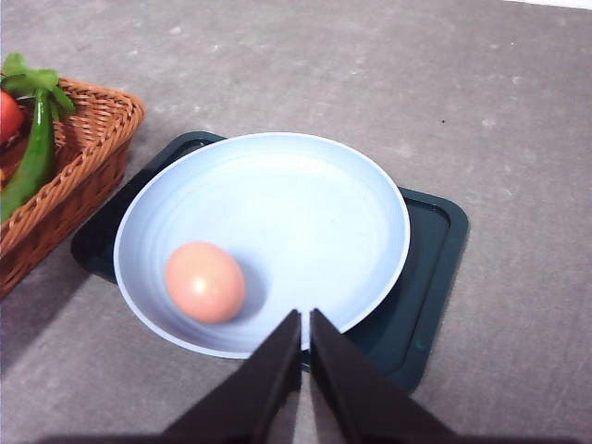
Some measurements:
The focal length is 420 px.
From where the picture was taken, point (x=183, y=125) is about 41.7cm away.
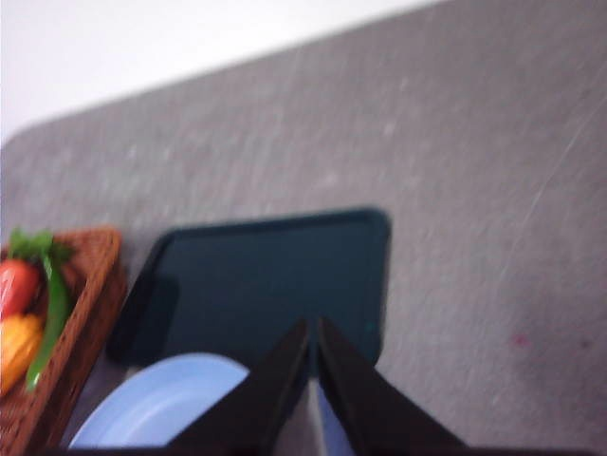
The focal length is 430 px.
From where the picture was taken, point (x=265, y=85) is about 63.4cm away.
